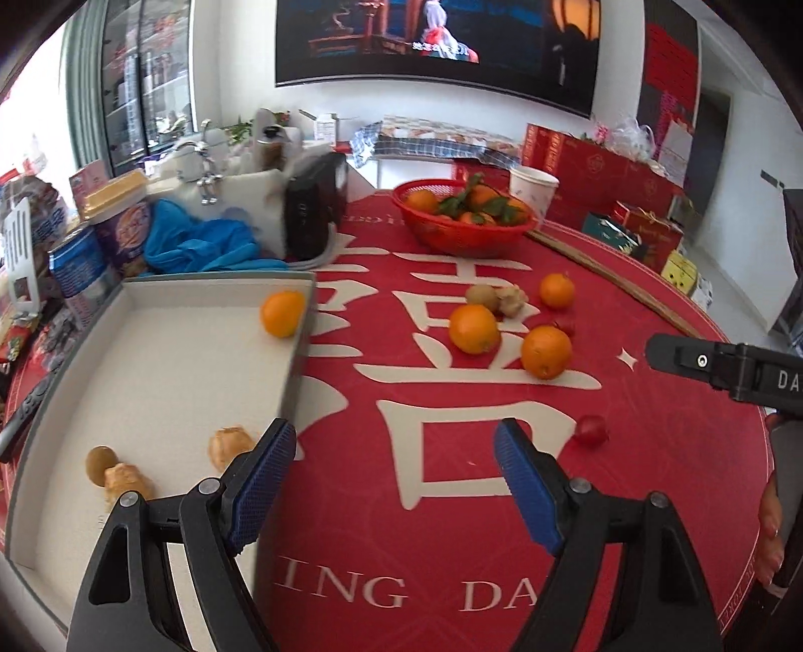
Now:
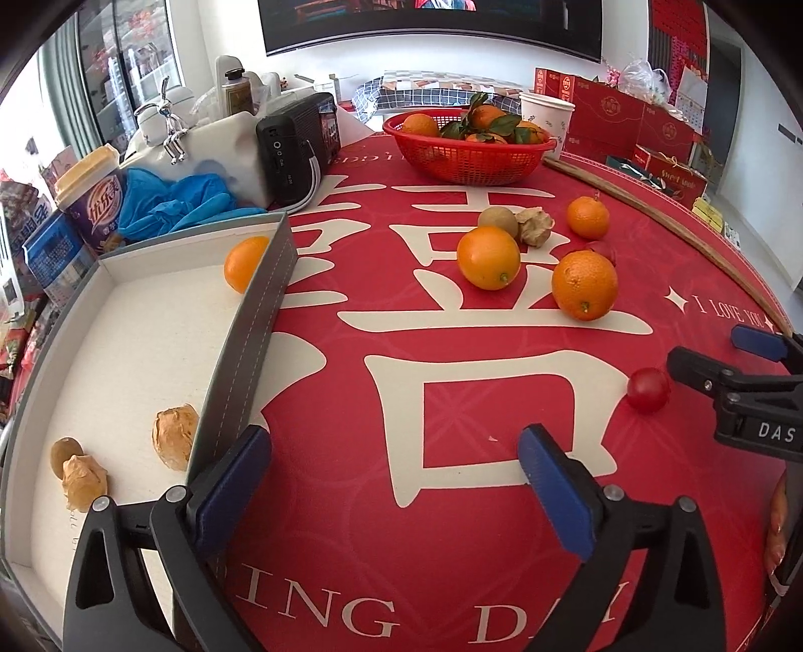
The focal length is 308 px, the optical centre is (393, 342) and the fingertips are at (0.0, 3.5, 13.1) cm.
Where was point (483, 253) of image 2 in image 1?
[469, 327]
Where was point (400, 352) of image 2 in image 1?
[403, 399]
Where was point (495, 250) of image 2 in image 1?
[479, 326]
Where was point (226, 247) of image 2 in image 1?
[257, 294]
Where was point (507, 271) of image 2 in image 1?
[486, 340]
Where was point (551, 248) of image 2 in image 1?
[523, 318]
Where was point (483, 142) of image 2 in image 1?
[476, 224]
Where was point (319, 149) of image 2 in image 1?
[336, 212]
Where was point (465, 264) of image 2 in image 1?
[455, 334]
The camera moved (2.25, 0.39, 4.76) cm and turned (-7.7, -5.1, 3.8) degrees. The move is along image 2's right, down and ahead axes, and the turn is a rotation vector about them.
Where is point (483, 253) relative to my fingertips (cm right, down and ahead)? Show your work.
In image 1: (469, 327)
Lens distortion: too large to triangulate
Depth: about 14.6 cm
Right of the camera: about 4.5 cm
Down from the camera: about -4.5 cm
Offset = (right, down, depth) - fingertips = (4.5, -4.5, 14.6) - (0.0, 3.5, 13.1) = (4.5, -8.0, 1.5) cm
Is that point where the fingertips would close? no
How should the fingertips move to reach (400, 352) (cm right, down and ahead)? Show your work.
In image 1: (403, 399)
Lens distortion: small
Corrected for the turn = (403, 399) rotated by (7.7, 5.1, -3.8) degrees = (433, 356)
Shift in x = 433 - 400 = 33 px
Pixels from centre = 433 - 393 = 40 px
Depth = (focal length * move right - pixels from centre * move ahead) / shift = (308 * 2.25 - 40 * 4.76) / 33 = (693 - 190.4) / 33 = 502.6 / 33 = 15.2 cm
Right of the camera = (x - centre x) * depth / focal length = (400 - 393) * 15.2 / 308 = 0.3 cm
Down from the camera = (y - centre y) * depth / focal length = (352 - 342) * 15.2 / 308 = 0.5 cm
Offset = (right, down, depth) - fingertips = (0.3, 0.5, 15.2) - (0.0, 3.5, 13.1) = (0.3, -3.0, 2.1) cm
Is that point where the fingertips would close? no
